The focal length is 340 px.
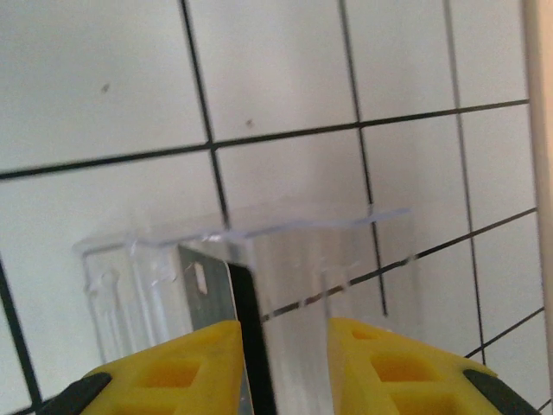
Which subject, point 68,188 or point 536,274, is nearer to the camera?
point 68,188

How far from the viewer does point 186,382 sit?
0.235ft

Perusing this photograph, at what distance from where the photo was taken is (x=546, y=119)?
1.043ft

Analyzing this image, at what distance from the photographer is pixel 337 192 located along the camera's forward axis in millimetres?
214

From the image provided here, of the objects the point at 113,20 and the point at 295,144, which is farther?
the point at 295,144

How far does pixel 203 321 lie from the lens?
0.157 meters

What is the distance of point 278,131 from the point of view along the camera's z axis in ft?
0.635

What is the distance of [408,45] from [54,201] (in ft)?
0.775

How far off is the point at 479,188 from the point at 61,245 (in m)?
0.294

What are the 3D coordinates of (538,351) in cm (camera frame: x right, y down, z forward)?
(25.6, 13.7, 32.9)

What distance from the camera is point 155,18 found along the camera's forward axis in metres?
0.162

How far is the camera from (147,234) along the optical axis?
0.164 meters

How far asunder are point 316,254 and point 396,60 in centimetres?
14.3

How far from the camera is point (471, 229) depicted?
276 mm

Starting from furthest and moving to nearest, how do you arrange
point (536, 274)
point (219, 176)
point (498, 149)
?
point (536, 274) → point (498, 149) → point (219, 176)

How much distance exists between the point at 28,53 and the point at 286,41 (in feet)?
0.410

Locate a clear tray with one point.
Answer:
[320, 242]

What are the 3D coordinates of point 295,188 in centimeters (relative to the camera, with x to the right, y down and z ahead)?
(1.1, -1.3, 20.0)
